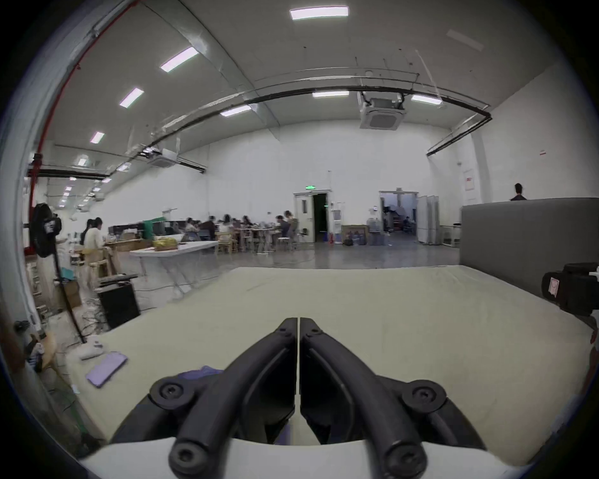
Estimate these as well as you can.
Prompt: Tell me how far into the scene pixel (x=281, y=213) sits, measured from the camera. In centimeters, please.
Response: Estimated at 765.4 centimeters.

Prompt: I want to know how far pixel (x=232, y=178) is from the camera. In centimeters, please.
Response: It's about 787.1 centimeters away.

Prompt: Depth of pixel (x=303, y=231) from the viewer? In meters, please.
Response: Its depth is about 7.301 meters.

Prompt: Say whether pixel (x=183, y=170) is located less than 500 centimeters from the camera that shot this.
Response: nope

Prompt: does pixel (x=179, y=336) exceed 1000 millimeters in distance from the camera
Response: nope

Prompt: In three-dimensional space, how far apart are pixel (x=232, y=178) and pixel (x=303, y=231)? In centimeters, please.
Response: They're about 420.5 centimeters apart.

